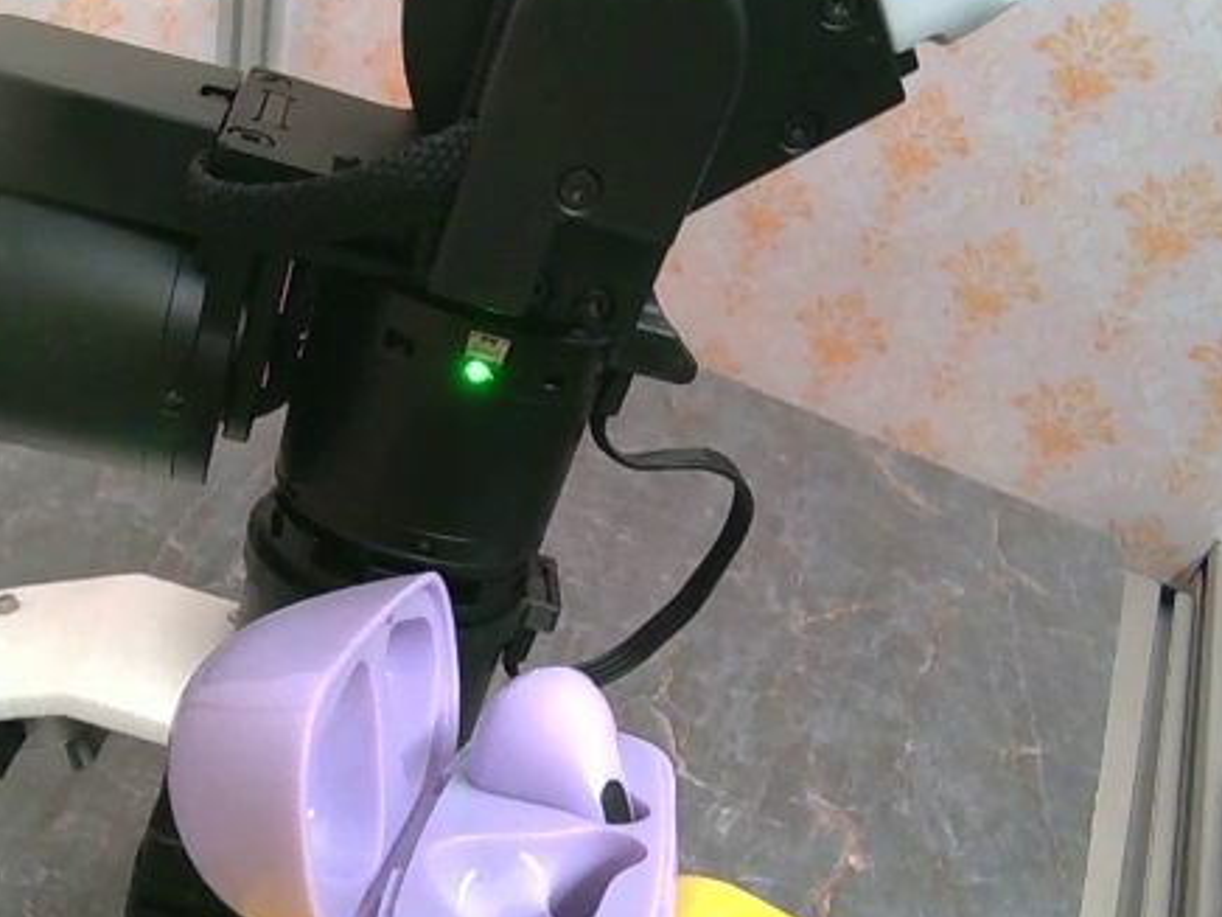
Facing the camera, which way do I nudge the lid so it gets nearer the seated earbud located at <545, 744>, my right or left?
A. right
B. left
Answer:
B.
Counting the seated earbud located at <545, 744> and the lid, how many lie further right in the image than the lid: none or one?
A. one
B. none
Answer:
A.
